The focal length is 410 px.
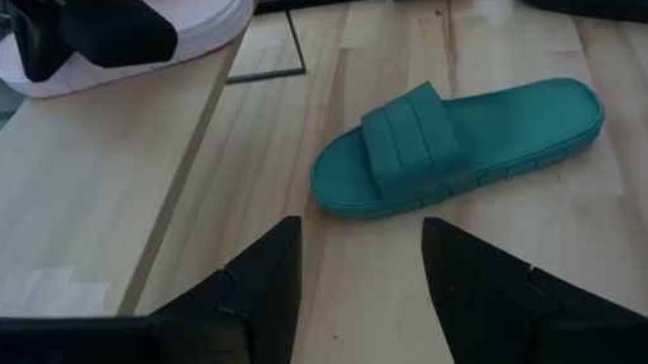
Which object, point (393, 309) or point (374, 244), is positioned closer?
point (393, 309)

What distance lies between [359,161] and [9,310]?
0.272 meters

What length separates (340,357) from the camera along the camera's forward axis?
0.306m

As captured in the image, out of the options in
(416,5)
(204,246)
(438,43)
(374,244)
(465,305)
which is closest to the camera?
(465,305)

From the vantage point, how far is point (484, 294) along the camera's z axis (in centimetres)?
7.4

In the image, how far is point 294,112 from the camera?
0.484m

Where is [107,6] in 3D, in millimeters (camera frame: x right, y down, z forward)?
(-133, -107, 244)

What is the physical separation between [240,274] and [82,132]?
0.288 metres

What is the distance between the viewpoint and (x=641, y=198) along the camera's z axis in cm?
32.0

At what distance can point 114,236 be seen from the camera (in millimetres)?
237

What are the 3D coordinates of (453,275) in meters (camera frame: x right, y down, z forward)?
(0.027, 0.020, 0.086)

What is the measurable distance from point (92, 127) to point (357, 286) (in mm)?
240

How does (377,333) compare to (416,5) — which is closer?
(377,333)

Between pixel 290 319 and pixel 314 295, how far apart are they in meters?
0.258

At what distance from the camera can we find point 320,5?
618mm

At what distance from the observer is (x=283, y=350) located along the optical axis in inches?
3.25

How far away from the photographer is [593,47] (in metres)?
0.429

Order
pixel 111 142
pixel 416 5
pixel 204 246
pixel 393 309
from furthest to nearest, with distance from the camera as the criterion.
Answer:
pixel 416 5
pixel 204 246
pixel 393 309
pixel 111 142

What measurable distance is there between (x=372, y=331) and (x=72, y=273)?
0.206 m

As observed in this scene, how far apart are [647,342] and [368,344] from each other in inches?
11.23

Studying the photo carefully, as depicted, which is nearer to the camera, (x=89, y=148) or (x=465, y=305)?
(x=465, y=305)

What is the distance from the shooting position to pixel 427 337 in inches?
11.80

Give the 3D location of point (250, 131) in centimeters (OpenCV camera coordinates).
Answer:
(-8.7, -6.1, 48.1)
